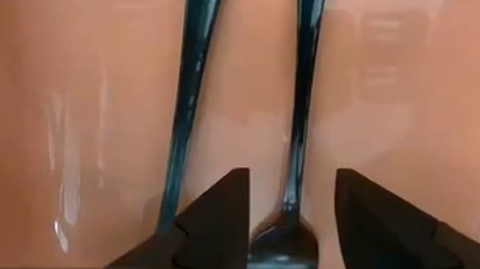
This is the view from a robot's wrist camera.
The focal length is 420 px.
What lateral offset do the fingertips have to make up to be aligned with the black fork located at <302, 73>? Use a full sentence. The left/right displacement of the black fork located at <302, 73> relative to the tool tip is 0.4 centimetres to the right.
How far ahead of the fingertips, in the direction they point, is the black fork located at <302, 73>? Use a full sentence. The black fork located at <302, 73> lies ahead of the gripper tips, along the gripper axis, by 2.3 centimetres.
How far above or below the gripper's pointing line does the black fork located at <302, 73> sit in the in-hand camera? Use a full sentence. Aligning the fingers with the black fork located at <302, 73>, as seen in the wrist camera, takes a vertical move of 2.4 centimetres up.
